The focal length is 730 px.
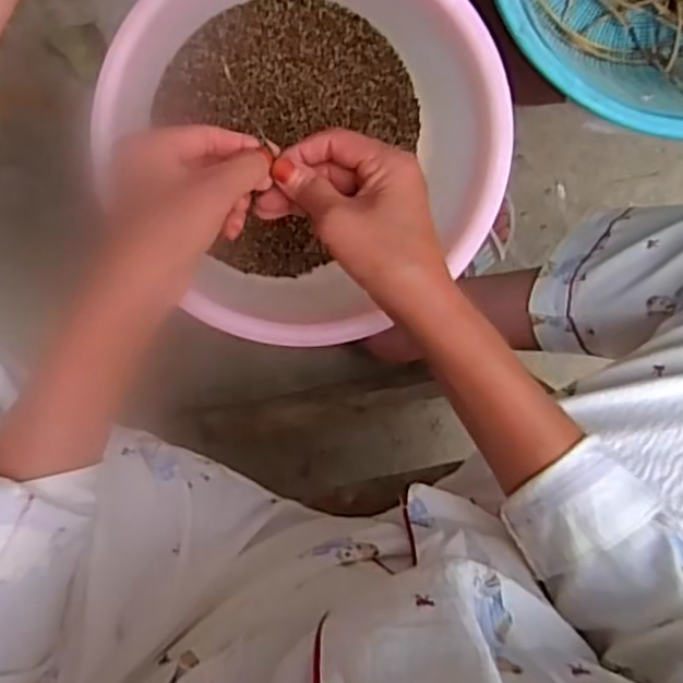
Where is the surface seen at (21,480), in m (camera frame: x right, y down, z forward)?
(-0.159, 0.066, 0.350)

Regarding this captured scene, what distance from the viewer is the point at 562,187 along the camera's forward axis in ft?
2.829

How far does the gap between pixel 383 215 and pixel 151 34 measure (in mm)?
212

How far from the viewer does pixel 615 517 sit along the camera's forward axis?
1.338 ft

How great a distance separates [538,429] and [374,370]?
1.310 feet

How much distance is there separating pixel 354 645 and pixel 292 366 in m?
0.551

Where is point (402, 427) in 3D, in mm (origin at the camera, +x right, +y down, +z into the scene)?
(63, 91, 889)

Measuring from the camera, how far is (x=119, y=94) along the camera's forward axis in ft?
1.512

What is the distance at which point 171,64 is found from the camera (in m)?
0.510

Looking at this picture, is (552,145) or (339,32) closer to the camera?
(339,32)

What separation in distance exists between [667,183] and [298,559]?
65.9 cm

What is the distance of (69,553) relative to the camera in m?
0.366

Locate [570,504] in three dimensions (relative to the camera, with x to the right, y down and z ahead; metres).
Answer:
(0.115, 0.080, 0.412)

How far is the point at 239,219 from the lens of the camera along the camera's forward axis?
422 millimetres

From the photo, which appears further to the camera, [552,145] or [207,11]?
[552,145]

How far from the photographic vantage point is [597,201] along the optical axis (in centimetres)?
87.4

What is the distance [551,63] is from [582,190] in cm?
37.2

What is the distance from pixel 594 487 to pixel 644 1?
418 mm

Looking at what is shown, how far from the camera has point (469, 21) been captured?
0.471 meters

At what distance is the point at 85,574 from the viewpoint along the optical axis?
1.354 ft
